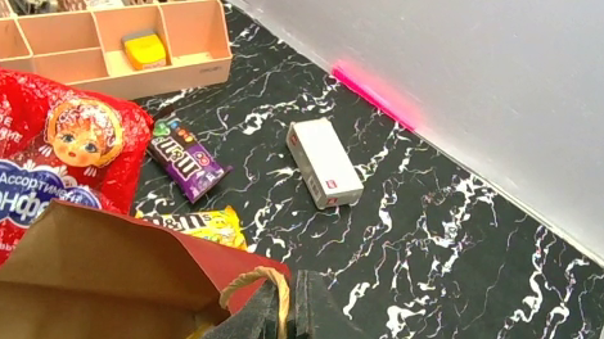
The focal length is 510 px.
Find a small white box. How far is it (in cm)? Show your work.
Pixel: (327, 170)
Endpoints: (304, 122), (343, 203)
Size in the image = √((343 − 304)² + (203 − 122)²) = 90 px
True size ≈ 12.0 cm
Distance = focal length × true size / size in the image = 510 × 12.0 / 90 = 68.0 cm
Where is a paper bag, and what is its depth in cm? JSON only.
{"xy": [99, 285], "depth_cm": 26.8}
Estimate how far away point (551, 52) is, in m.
0.622
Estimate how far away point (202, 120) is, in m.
0.651
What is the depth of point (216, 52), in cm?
68.7
